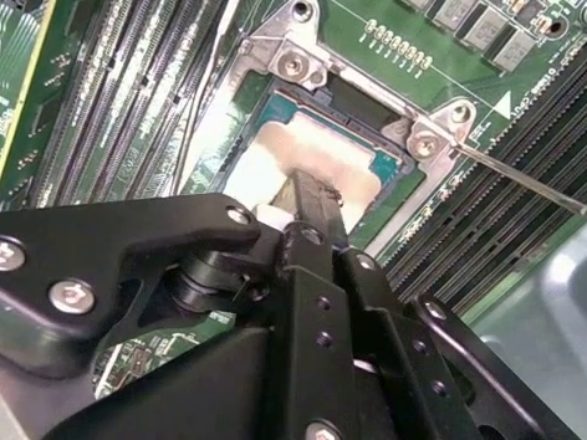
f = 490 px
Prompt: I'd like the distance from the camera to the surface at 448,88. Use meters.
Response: The depth is 0.148 m.

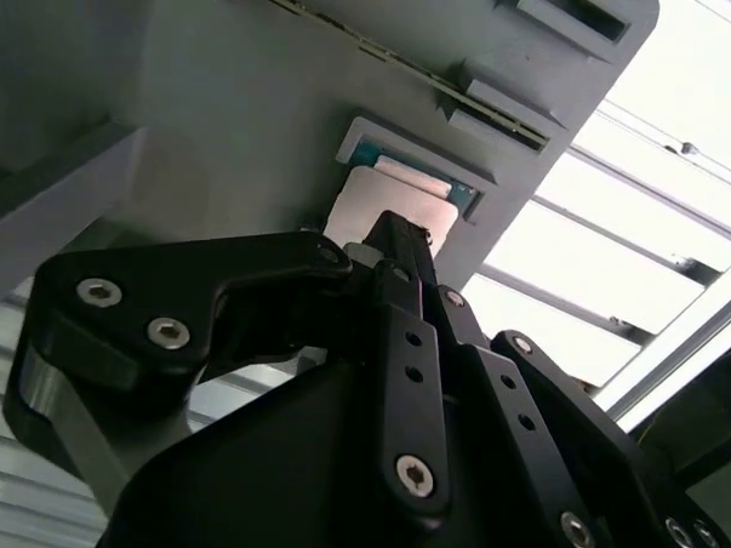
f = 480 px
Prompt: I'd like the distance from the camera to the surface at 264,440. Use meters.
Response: The depth is 0.067 m.

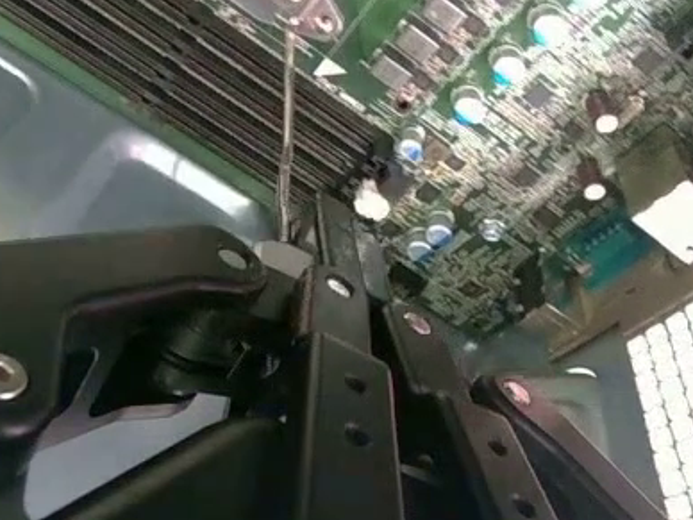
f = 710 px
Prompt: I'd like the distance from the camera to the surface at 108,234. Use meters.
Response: The depth is 0.098 m.

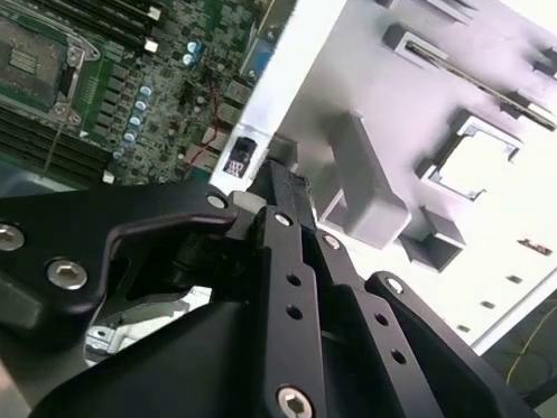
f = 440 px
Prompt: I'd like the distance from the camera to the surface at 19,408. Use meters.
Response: The depth is 0.059 m.

